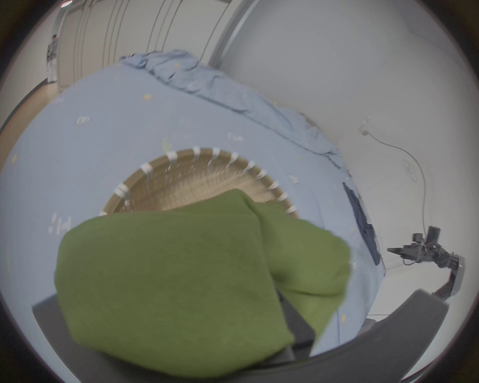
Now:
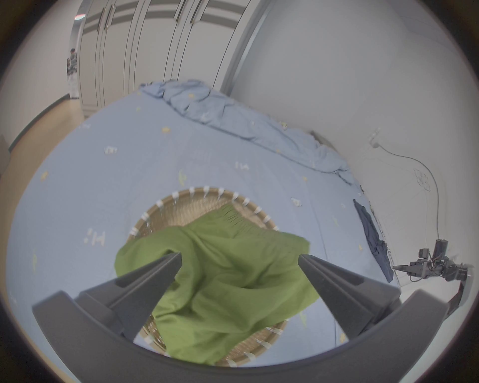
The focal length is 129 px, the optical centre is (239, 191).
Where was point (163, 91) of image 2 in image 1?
[146, 61]
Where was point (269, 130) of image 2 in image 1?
[261, 105]
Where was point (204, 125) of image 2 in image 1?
[192, 94]
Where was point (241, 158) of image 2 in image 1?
[234, 130]
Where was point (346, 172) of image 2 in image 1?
[336, 155]
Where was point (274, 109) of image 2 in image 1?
[264, 89]
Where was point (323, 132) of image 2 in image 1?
[312, 116]
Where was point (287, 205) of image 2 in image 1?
[285, 182]
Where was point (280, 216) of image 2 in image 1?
hidden
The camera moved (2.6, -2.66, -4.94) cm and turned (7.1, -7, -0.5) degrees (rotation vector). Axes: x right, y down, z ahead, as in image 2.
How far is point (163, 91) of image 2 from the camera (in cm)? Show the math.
Match in image 1: (146, 61)
Lens distortion: too large to triangulate
Estimated depth: about 51.1 cm
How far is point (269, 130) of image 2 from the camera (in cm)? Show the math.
Match in image 1: (261, 105)
Lens distortion: too large to triangulate
Estimated depth: about 61.9 cm
